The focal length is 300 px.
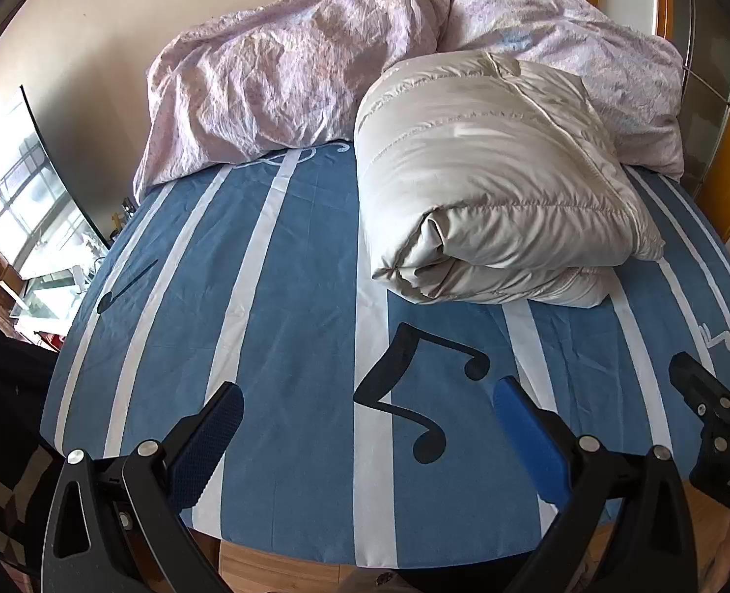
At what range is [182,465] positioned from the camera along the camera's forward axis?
0.203 ft

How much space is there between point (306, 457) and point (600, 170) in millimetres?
315

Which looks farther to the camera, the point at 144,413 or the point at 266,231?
the point at 266,231

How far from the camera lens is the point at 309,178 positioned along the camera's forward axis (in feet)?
1.338

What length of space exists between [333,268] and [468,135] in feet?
0.589

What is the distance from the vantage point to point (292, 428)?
0.688ft

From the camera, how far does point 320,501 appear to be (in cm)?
17.5

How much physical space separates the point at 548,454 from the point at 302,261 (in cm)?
28.3

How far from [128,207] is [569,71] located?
122.0 centimetres

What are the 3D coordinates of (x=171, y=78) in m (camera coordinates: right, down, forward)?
(-0.364, -0.405, 0.365)

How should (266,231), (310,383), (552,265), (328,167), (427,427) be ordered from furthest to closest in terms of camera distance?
(328,167), (266,231), (310,383), (427,427), (552,265)

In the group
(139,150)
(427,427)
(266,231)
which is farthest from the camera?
(139,150)

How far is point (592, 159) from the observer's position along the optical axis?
170mm

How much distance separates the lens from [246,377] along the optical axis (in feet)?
0.780

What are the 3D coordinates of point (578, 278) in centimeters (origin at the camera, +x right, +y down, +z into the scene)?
(18.3, -1.5, 21.3)

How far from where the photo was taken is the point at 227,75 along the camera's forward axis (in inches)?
14.44

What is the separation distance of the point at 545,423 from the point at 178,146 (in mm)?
623

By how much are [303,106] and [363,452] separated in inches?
18.10

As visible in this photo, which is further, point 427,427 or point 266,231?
point 266,231

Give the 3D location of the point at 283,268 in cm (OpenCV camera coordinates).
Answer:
(-8.5, -2.9, 30.7)

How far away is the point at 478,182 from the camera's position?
14.9 centimetres

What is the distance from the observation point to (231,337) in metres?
0.263
